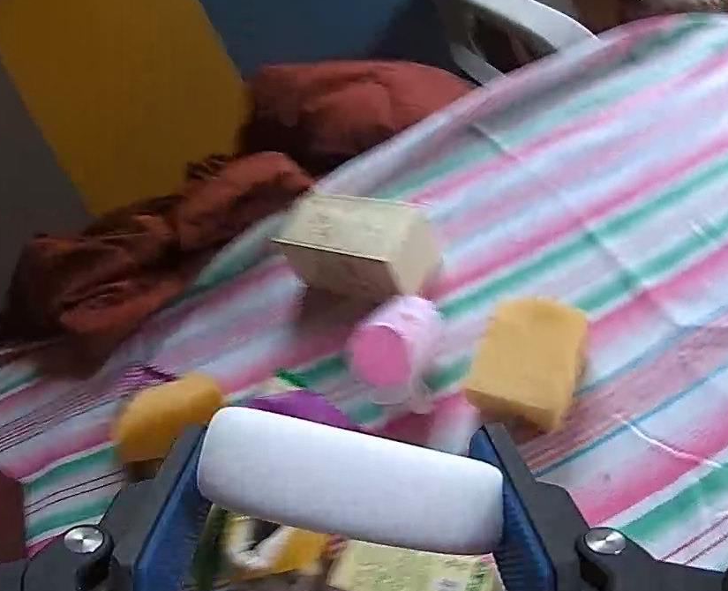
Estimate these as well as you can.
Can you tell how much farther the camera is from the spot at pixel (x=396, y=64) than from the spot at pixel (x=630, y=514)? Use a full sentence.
The distance from the camera to the spot at pixel (x=396, y=64) exceeds that to the spot at pixel (x=630, y=514) by 44.7 centimetres.

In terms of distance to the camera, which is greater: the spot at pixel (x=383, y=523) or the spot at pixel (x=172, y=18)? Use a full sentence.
Out of the spot at pixel (x=383, y=523) and the spot at pixel (x=172, y=18), the one further from the camera is the spot at pixel (x=172, y=18).

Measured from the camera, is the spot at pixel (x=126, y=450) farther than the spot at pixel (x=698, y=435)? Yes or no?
yes

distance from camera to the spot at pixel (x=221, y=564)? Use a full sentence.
The depth of the spot at pixel (x=221, y=564) is 24.9 centimetres.

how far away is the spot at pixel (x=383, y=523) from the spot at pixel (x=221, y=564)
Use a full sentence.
Going straight from the spot at pixel (x=221, y=564) to the spot at pixel (x=383, y=523) covers 20.5 centimetres.

